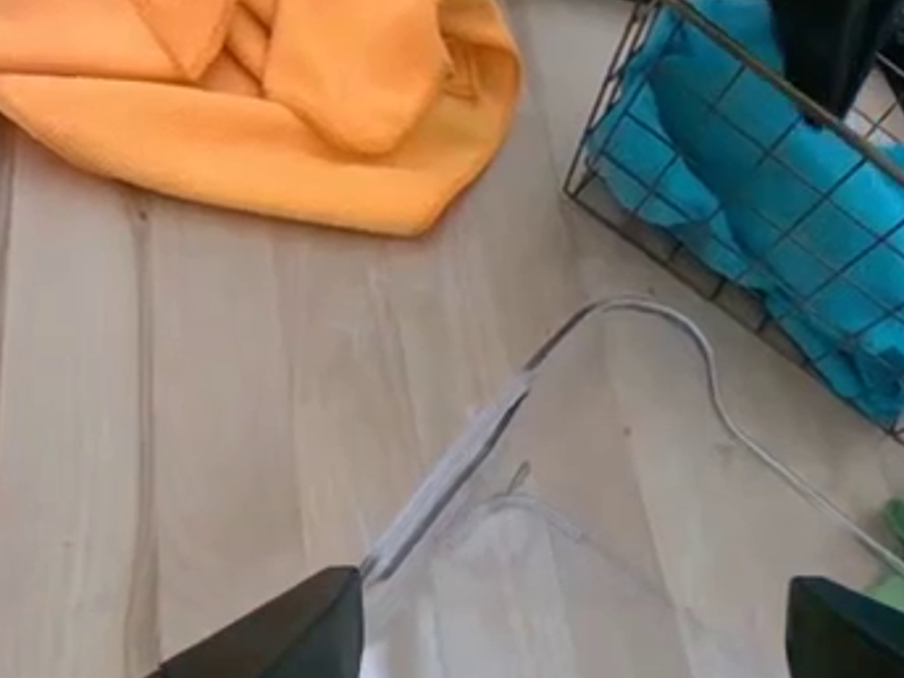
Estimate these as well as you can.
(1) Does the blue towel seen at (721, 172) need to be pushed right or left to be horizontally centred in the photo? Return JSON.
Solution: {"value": "left"}
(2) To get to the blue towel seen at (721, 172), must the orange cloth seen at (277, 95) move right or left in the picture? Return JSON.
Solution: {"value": "right"}
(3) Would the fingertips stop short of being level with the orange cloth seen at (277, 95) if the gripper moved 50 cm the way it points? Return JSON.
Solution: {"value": false}
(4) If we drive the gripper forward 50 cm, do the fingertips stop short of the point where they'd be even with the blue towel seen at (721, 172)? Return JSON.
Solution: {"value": false}
